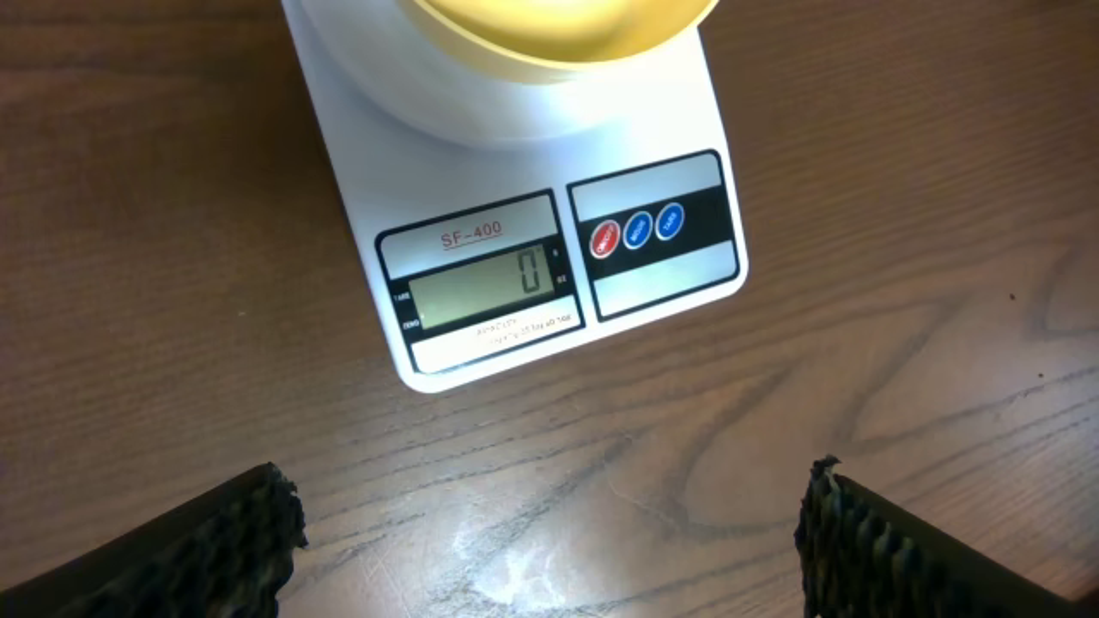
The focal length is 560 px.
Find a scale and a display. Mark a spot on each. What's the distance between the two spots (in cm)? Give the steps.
Scale: pixel (540, 194), depth ≈ 20.9 cm
Display: pixel (505, 280), depth ≈ 20.9 cm
Offset across the image ≈ 3.5 cm
Depth offset = 20.9 - 20.9 = 0.0 cm
Straight-line distance = sqrt(offset across the image^2 + depth offset^2) = sqrt(3.5^2 + 0.0^2) = 3.5 cm
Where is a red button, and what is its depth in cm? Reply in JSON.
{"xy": [608, 232], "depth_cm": 21.9}
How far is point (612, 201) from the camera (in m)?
0.22
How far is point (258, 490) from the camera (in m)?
0.09
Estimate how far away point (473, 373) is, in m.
0.21
